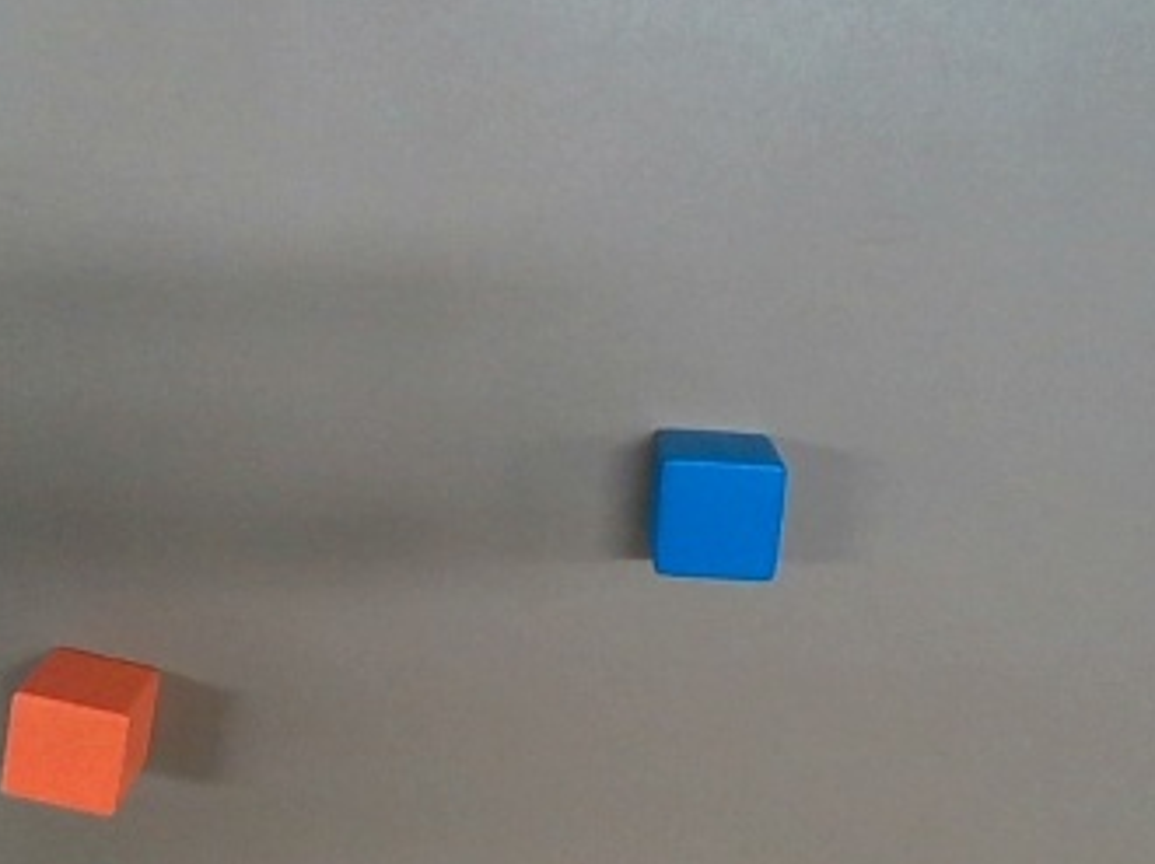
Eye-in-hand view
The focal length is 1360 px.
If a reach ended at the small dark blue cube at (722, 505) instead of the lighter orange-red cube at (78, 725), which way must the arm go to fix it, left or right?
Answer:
left
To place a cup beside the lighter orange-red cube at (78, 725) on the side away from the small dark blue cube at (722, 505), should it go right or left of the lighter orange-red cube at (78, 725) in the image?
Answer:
left
